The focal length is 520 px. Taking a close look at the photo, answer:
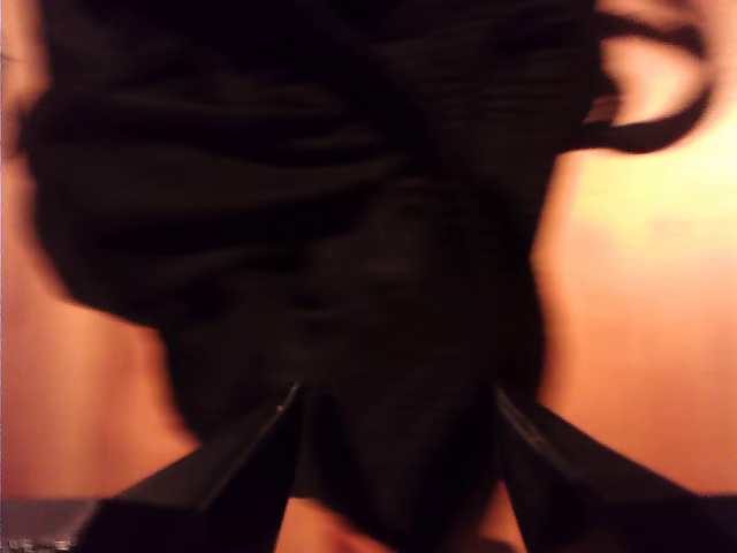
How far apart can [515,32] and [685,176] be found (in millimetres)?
65

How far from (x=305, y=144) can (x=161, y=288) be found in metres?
0.093

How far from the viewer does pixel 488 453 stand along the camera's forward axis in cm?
16.5

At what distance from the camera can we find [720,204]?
134 mm

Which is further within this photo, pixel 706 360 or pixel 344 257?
pixel 344 257

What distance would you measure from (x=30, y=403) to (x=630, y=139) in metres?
0.447

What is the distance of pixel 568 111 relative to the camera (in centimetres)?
15.5

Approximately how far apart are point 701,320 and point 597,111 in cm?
6.5

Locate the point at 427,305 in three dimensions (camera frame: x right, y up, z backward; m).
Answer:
(0.015, -0.006, -0.173)

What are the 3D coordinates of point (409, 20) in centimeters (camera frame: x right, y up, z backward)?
(0.9, 9.1, -17.8)

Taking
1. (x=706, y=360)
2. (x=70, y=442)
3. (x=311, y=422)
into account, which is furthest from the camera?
(x=70, y=442)

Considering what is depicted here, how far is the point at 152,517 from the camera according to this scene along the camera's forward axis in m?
0.067

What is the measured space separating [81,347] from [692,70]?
374mm

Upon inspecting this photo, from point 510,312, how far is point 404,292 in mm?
36

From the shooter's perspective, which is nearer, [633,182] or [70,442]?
[633,182]

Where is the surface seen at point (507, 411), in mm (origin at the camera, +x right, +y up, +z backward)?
(27, -27, -114)

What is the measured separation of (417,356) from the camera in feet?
0.565

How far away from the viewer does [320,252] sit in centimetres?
19.8

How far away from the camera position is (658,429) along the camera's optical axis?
140 mm

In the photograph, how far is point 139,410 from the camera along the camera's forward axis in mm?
304

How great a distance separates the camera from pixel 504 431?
116 millimetres

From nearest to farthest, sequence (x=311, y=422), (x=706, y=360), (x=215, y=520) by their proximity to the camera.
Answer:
(x=215, y=520) → (x=706, y=360) → (x=311, y=422)
